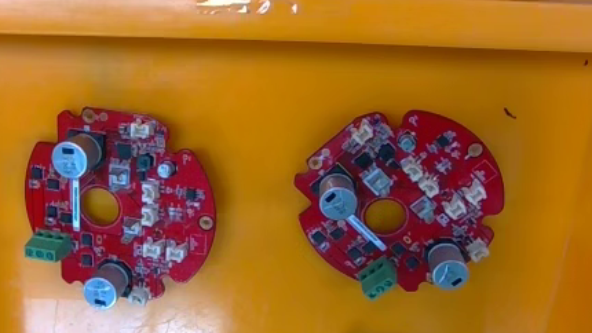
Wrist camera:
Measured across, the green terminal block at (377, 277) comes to 19 mm.
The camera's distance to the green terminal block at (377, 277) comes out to 254 mm.
